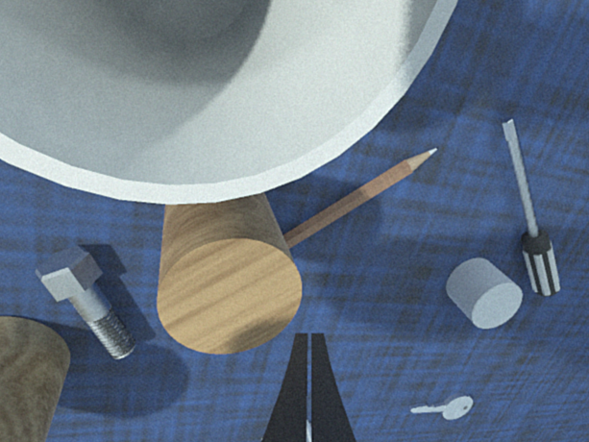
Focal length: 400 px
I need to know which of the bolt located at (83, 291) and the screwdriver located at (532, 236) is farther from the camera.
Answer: The screwdriver.
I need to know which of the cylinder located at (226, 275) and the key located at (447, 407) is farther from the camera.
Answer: The key.
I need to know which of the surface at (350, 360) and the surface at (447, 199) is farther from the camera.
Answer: The surface at (350, 360).
